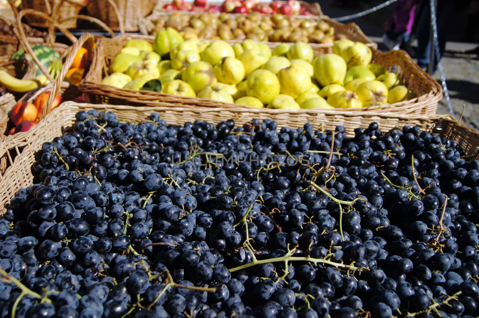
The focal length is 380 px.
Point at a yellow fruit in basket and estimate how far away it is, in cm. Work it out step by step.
Position in the image: (216, 94)
Edge pixels: (198, 93), (232, 97)
Size in pixels = sqrt((232 - 198)**2 + (97 - 93)**2) = 34 px
True size ~ 6.5 cm
Distance from the camera = focal length * true size / size in pixels = 380 * 6.5 / 34 = 72.6 cm
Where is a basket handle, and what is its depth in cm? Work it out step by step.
Position in the image: (66, 69)
Edge pixels: (39, 118), (87, 32)
Size in pixels = sqrt((87 - 39)**2 + (118 - 32)**2) = 98 px
True size ~ 15.5 cm
Distance from the camera = focal length * true size / size in pixels = 380 * 15.5 / 98 = 60.1 cm
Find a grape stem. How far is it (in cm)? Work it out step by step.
Position in the image: (339, 203)
Edge pixels: (312, 181), (344, 240)
Size in pixels = sqrt((344 - 312)**2 + (240 - 181)**2) = 67 px
True size ~ 7.3 cm
Distance from the camera = focal length * true size / size in pixels = 380 * 7.3 / 67 = 41.4 cm
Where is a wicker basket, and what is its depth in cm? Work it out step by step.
Position in the image: (152, 97)
Edge pixels: (86, 80), (439, 86)
Size in pixels = sqrt((439 - 86)**2 + (86 - 80)**2) = 353 px
True size ~ 62.0 cm
Distance from the camera = focal length * true size / size in pixels = 380 * 62.0 / 353 = 66.7 cm
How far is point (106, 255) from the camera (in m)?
0.372
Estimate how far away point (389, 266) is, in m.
0.385
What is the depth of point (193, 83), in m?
0.737
